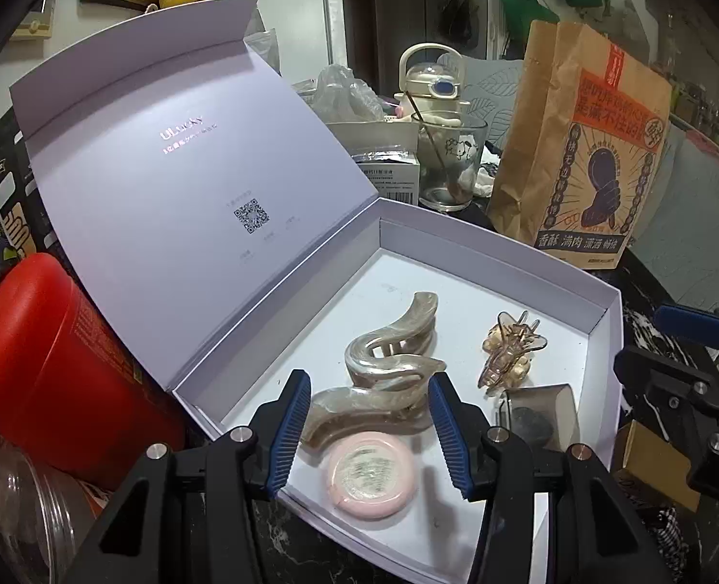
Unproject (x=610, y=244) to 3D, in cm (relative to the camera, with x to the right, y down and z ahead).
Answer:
(26.7, -5.4, 22.9)

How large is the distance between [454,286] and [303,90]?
61.8cm

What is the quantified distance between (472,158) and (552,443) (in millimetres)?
291

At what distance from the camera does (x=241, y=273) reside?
0.558 feet

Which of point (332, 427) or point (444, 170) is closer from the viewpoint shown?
point (332, 427)

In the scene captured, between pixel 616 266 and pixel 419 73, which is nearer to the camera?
pixel 616 266

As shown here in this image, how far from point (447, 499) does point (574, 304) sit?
0.176 m

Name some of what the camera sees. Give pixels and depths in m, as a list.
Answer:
- white box [604,308]: 0.175 m
- pearly clip [382,361]: 0.162 m

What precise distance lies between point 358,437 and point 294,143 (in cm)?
21.0

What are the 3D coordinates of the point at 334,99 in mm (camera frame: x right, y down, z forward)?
(-30, -228, 296)

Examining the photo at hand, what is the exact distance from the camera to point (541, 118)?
17.8 cm

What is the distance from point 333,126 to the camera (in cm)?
27.1

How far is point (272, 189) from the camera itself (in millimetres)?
191

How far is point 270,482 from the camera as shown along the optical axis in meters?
0.064

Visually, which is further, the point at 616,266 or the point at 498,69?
the point at 498,69

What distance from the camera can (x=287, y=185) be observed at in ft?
0.652

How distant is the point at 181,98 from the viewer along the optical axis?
0.517 feet

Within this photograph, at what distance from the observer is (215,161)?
17.0cm
